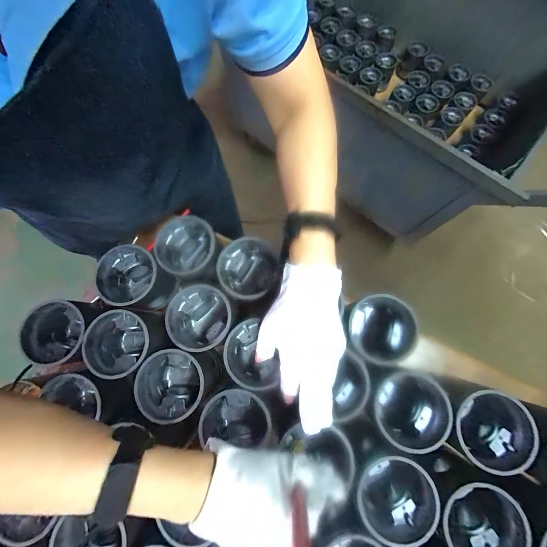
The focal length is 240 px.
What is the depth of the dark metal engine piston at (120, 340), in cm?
36.1
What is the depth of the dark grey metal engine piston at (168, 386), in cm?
34.9
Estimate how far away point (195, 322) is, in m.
0.33
